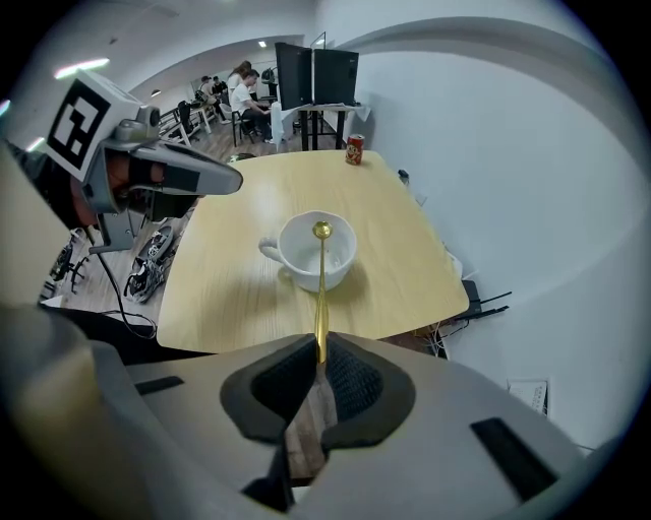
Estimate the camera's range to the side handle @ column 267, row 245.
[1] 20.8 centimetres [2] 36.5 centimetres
1
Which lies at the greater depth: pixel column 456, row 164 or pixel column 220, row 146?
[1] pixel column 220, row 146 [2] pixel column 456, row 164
1
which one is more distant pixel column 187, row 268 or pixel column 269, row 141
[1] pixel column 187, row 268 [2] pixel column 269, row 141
2
